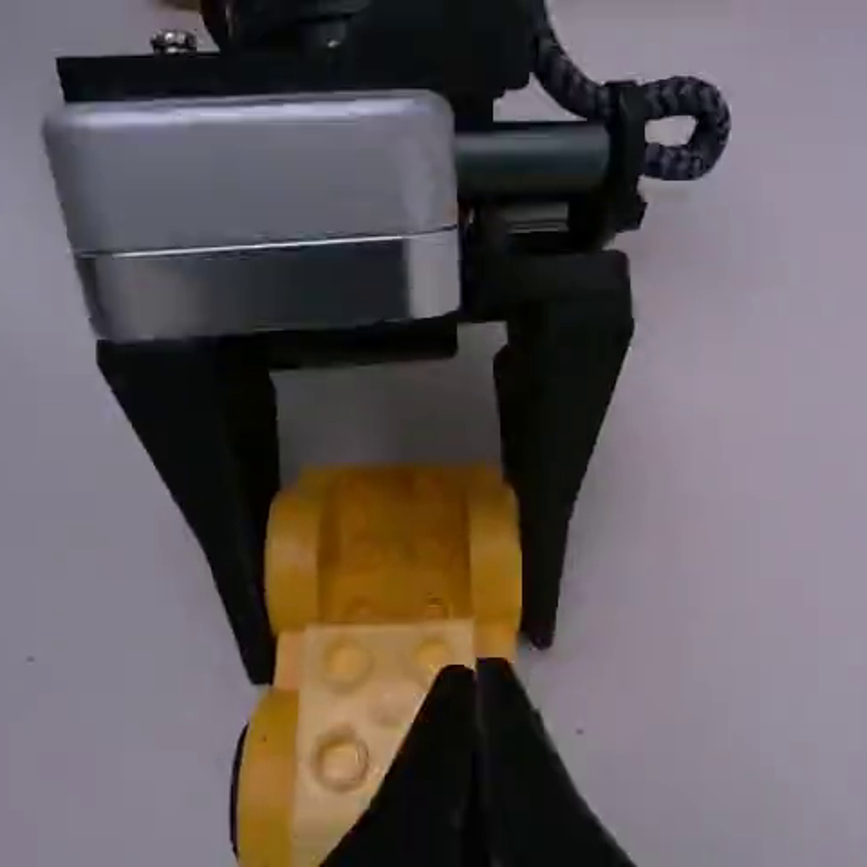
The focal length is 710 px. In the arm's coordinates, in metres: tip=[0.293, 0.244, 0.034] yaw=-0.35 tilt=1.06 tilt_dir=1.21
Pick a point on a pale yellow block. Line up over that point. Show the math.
Pale yellow block: at (347, 725)
Going straight down, the gripper lands at: (475, 792)
Gap right in the picture ≈ -0.024 m
Gap up in the picture ≈ 0.007 m
Picture right, in the arm's axes = (cos(yaw), sin(yaw)) = (cos(-0.35), sin(-0.35)) = (0.939, -0.343)
Picture up, in the arm's axes = (-sin(yaw), cos(yaw)) = (0.343, 0.939)
Move = gap right × picture right + gap up × picture up = -0.024 × (0.939, -0.343) + 0.007 × (0.343, 0.939) = (-0.020, 0.015) m
Target = tip + move = (0.293, 0.244) + (-0.020, 0.015) = (0.273, 0.259) m
Distance to move = √((-0.020)² + 0.015²) = 0.025 m
Lined up to begin with (within 0.02 m)? 0.025 ≥ 0.02, so no
